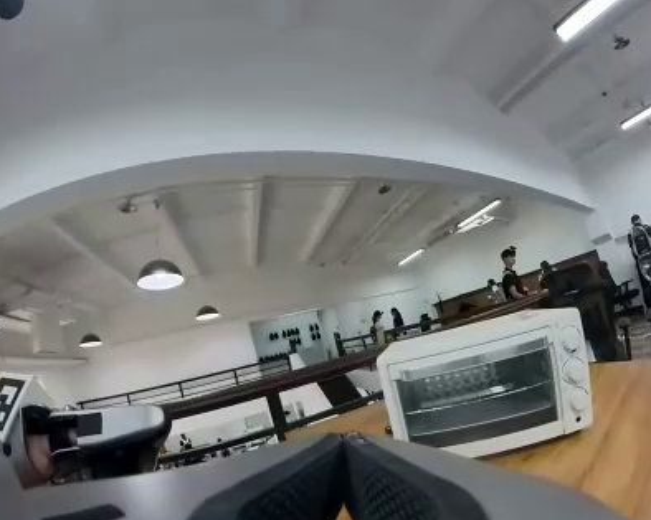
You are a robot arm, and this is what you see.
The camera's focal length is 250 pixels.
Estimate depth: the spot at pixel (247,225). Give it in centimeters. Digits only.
472.5
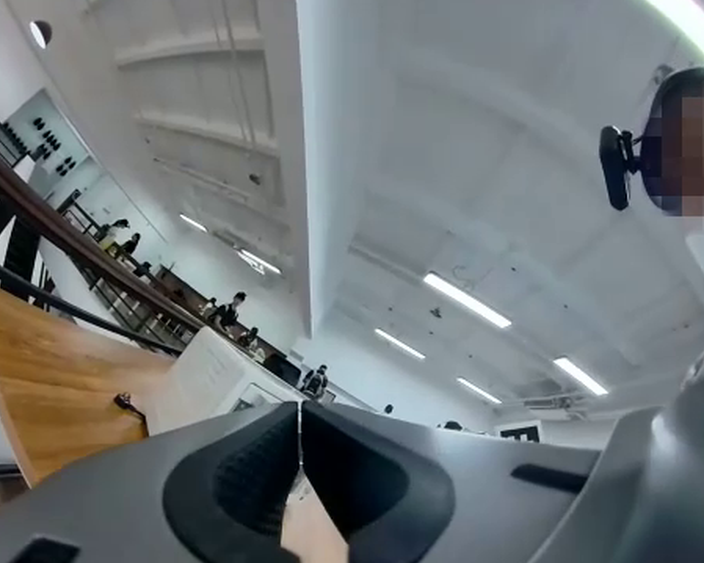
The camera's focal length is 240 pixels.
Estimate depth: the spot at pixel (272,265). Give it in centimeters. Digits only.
520.3
